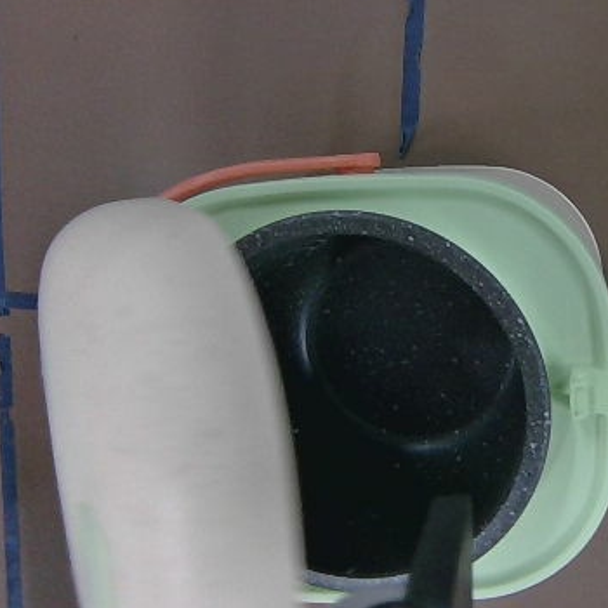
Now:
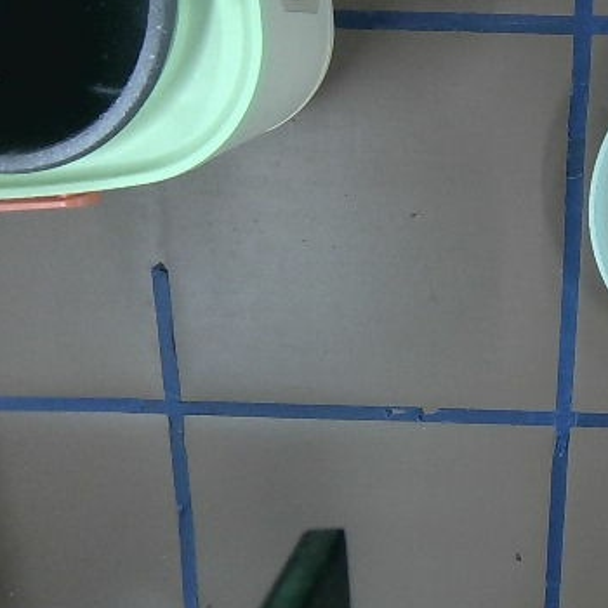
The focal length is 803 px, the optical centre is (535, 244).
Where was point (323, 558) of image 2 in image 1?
on the gripper
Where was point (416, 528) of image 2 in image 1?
out of view
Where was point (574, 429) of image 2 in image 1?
out of view
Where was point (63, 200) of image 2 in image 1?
hidden
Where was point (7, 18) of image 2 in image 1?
[314, 371]
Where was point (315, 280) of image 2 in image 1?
[541, 591]
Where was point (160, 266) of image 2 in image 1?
hidden
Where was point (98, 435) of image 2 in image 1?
out of view
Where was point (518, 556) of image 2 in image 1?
out of view
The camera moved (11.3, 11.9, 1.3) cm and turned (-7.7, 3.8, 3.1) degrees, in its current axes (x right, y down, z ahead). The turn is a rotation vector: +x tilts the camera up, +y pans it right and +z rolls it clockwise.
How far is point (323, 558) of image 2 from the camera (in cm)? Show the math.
In image 1: it moves with the camera, so can't triangulate
Estimated depth ≈ 13.2 cm
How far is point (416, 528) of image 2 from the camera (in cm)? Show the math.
In image 1: out of view, so can't triangulate
Estimated depth ≈ 53.2 cm
